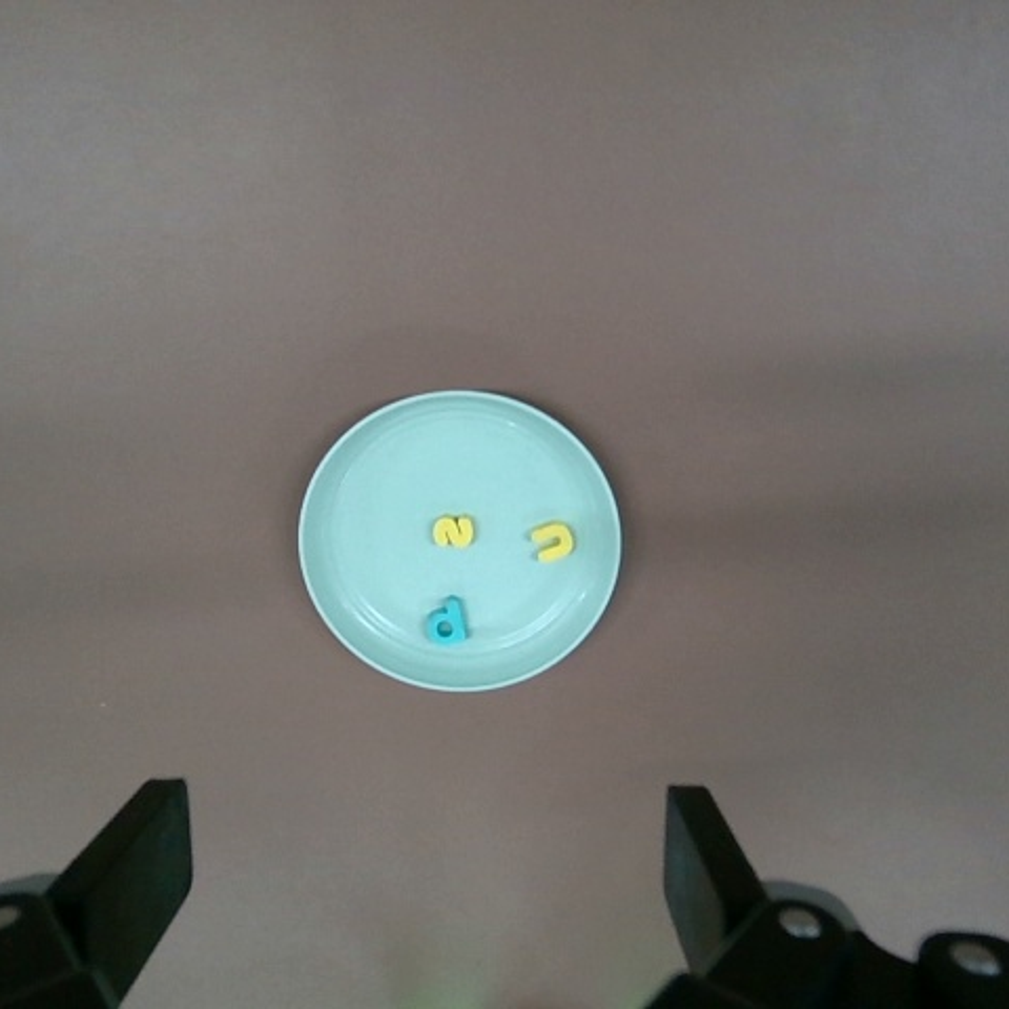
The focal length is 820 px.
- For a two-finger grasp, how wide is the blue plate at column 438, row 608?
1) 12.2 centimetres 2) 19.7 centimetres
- 2
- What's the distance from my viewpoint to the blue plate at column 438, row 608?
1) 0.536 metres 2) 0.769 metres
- 1
